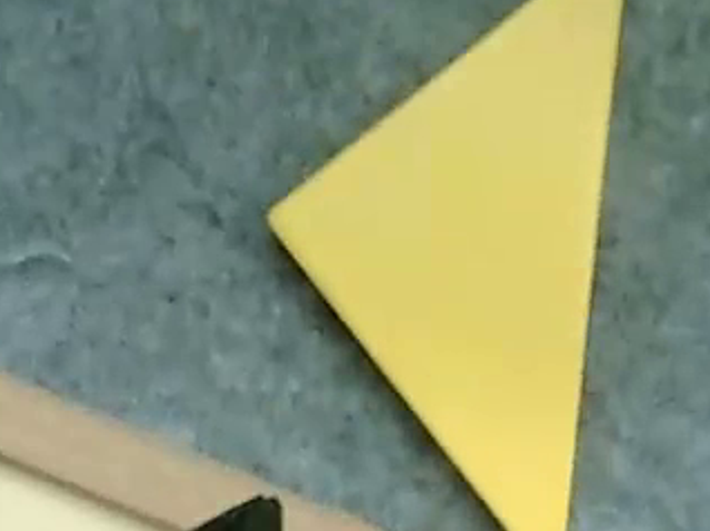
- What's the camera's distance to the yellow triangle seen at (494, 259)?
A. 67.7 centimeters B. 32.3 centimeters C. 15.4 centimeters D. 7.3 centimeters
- C
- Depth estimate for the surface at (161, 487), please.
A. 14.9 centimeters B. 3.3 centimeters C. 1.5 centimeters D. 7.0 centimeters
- A
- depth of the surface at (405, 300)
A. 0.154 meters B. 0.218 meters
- A
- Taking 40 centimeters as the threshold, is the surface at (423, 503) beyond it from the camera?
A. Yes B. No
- B
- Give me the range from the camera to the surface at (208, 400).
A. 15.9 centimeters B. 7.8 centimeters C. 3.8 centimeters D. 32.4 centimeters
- A
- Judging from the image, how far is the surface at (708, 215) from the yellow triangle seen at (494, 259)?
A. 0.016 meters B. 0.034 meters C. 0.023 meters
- B
